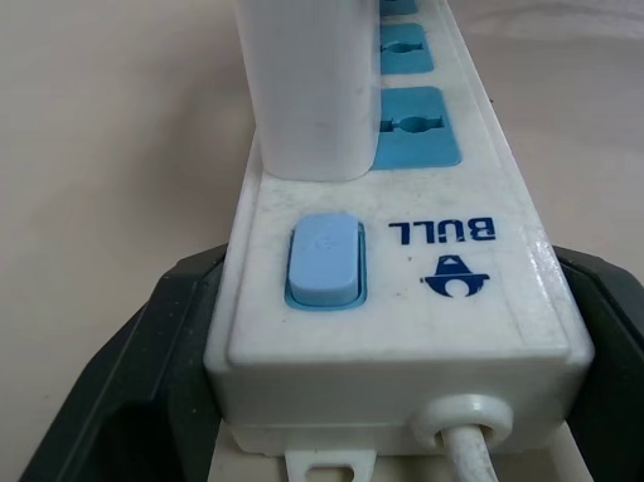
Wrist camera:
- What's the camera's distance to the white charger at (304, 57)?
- About 7.9 centimeters.
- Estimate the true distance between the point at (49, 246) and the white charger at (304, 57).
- About 9.3 centimeters.
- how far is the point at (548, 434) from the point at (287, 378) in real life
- About 4.5 centimeters.
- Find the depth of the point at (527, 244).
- About 8.2 centimeters.
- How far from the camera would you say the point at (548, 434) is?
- About 8.1 centimeters.
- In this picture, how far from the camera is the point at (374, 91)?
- About 9.4 centimeters.
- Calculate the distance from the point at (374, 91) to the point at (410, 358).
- About 5.2 centimeters.
